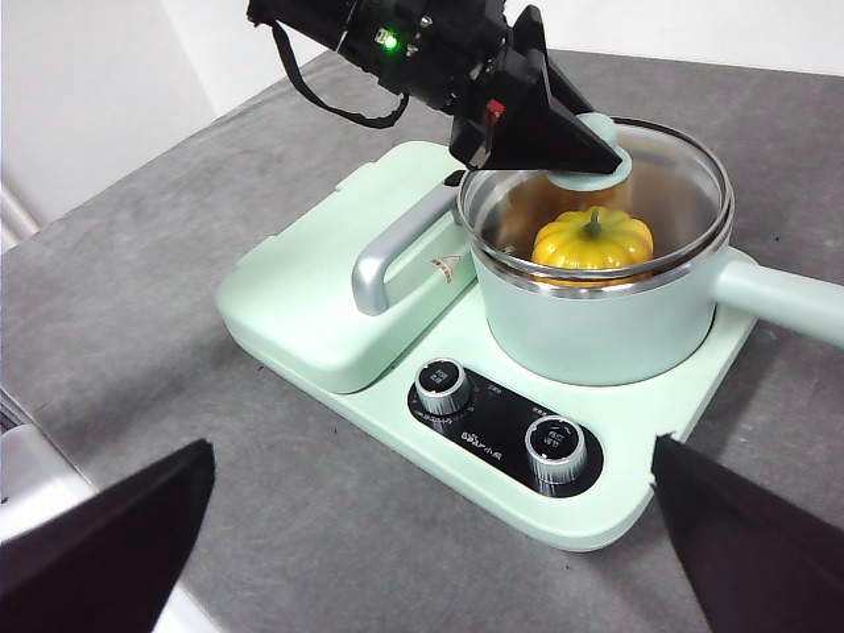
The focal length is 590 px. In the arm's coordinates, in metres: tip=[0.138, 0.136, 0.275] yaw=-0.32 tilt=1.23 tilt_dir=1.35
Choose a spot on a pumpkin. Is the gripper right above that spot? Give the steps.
Pumpkin: pixel (592, 238)
Going straight down, the gripper lands: below the picture
Error right in the picture ~ 0.070 m
Error up in the picture ~ 0.258 m
Picture right, in the arm's axes = (cos(yaw), sin(yaw)) = (cos(-0.32), sin(-0.32)) = (0.949, -0.315)
Picture up, in the arm's axes = (-sin(yaw), cos(yaw)) = (0.315, 0.949)
Move = error right * picture right + error up * picture up = 0.070 * (0.949, -0.315) + 0.258 * (0.315, 0.949) = (0.148, 0.223) m
New position = tip + move = (0.138, 0.136) + (0.148, 0.223) = (0.286, 0.359) m
Length of the move = sqrt(0.148**2 + 0.223**2) = 0.268 m
Lined up (within 0.02 m)? 0.268 >= 0.02, so no
